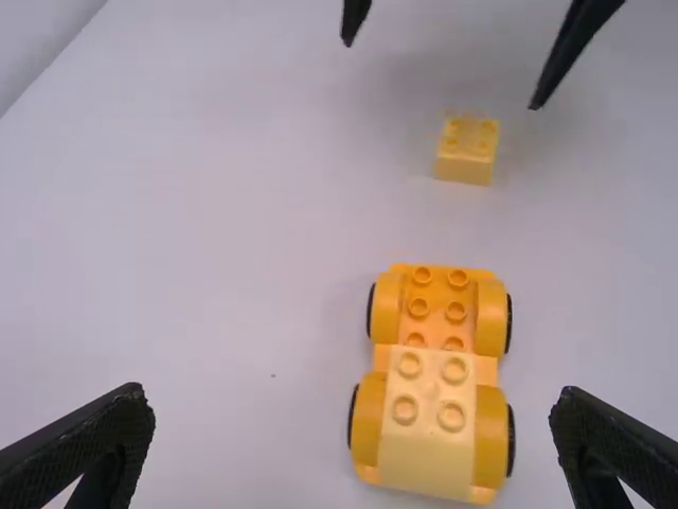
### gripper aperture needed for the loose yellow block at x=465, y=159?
roughly 3.2 centimeters

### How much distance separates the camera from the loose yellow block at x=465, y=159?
Estimated at 22.8 centimeters.

